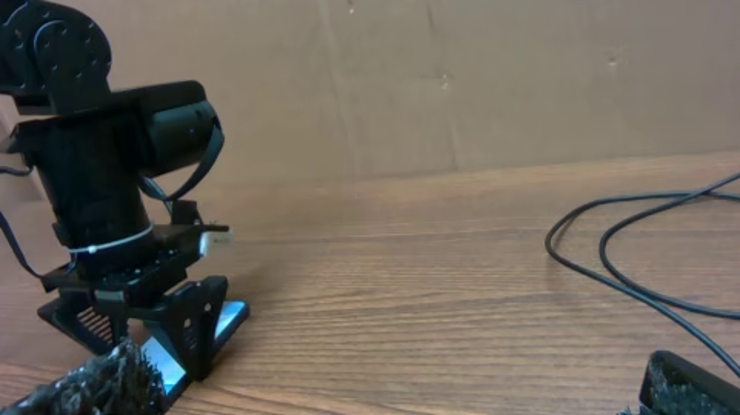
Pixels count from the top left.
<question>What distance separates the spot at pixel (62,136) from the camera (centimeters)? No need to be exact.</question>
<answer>Roughly 33 centimeters.</answer>
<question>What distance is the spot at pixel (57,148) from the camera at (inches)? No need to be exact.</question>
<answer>Roughly 13 inches.</answer>
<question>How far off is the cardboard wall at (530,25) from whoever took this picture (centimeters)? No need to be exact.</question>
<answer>Roughly 54 centimeters.</answer>
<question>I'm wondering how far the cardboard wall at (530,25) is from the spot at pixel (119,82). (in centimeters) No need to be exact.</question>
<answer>Roughly 63 centimeters.</answer>
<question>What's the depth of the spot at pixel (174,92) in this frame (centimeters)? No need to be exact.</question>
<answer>Roughly 38 centimeters.</answer>
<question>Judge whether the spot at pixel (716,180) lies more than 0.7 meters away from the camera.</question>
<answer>No.</answer>
